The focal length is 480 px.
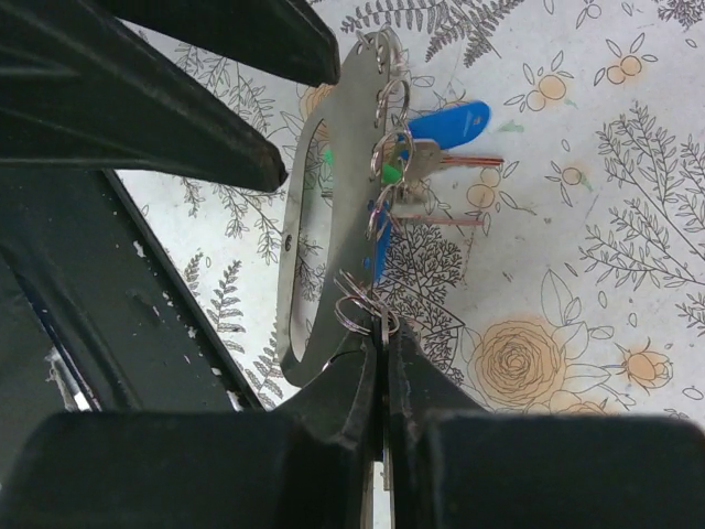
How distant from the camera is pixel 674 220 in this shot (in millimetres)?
201

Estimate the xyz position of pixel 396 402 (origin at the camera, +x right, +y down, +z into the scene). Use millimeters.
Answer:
(8, 24, 82)

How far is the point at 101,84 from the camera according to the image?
3.17 inches

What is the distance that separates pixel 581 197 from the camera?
8.23 inches

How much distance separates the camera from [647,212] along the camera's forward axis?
0.203 meters

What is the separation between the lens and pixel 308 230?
23.0 centimetres

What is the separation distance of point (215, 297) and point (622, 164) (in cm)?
20.0

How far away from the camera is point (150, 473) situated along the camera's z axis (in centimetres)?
3.3

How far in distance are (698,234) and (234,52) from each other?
20.3 cm

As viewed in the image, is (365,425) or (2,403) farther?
(2,403)

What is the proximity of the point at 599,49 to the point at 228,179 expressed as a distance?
20.0cm

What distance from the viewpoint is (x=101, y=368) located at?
24.1 centimetres

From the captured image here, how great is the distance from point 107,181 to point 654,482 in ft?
0.880

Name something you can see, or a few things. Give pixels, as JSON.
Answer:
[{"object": "keys", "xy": [419, 163]}, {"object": "keyring", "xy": [347, 165]}]

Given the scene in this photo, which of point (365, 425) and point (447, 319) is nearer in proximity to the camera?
point (365, 425)

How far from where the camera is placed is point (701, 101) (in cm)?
20.4

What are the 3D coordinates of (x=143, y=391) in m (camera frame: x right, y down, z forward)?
(-0.101, 0.062, 0.236)

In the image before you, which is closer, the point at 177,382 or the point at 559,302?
the point at 559,302
